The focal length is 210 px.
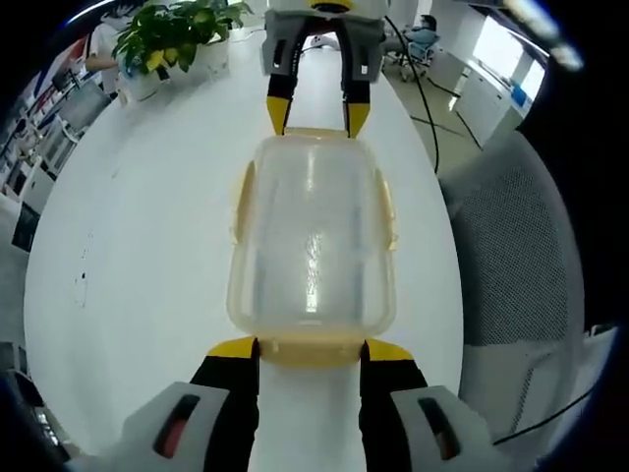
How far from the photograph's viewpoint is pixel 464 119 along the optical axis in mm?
1800

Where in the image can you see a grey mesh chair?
(522, 256)

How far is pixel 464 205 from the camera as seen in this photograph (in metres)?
0.253

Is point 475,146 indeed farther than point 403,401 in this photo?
Yes

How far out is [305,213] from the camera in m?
0.201

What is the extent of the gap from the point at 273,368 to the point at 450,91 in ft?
12.553

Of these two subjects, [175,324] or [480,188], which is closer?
[175,324]

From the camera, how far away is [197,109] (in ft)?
1.089

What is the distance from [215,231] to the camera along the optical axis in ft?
0.756

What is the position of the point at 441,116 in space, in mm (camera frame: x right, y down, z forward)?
(1514, -1470, 1725)

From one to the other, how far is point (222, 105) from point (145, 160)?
0.625 feet

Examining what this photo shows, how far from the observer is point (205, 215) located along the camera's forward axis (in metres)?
0.238

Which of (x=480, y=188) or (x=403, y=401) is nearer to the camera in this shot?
(x=403, y=401)

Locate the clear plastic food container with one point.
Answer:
(313, 241)

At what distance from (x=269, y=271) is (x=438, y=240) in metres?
0.219

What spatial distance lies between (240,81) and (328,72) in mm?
230

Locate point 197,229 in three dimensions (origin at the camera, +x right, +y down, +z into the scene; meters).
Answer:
(-0.141, -0.017, 0.230)

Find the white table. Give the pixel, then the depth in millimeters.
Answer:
(147, 256), 213 millimeters

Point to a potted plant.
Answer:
[177, 34]

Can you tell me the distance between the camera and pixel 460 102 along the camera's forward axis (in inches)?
72.30

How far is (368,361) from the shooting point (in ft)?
0.264
